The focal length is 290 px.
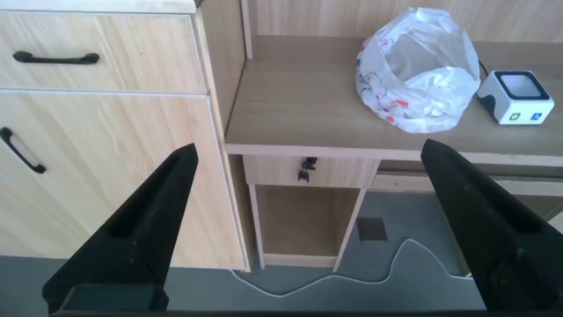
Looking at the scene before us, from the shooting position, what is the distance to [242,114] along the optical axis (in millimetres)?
569

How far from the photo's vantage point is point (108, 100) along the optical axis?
45.8 cm

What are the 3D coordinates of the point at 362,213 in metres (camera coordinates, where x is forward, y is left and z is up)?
(1.132, -0.325, -0.184)

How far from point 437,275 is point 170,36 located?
3.498 feet

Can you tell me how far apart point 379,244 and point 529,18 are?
77.9 centimetres

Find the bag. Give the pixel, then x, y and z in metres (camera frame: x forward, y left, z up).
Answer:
[419, 57], at (0.652, -0.317, 0.249)

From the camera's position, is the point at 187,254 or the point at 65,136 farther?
the point at 187,254

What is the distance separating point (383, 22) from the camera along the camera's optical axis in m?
0.731

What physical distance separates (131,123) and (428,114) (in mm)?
523

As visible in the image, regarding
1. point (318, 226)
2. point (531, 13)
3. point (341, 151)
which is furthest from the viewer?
point (318, 226)

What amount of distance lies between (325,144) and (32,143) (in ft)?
1.796

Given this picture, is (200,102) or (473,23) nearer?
(200,102)

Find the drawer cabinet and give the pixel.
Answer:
(106, 132)

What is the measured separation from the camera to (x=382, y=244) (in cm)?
105.3

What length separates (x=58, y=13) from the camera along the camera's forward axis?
363mm

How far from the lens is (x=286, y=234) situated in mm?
971

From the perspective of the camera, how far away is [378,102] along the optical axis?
54.2 centimetres

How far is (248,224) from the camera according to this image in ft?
2.733

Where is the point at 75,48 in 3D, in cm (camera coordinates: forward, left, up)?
(39.7, 28.5, 16.5)
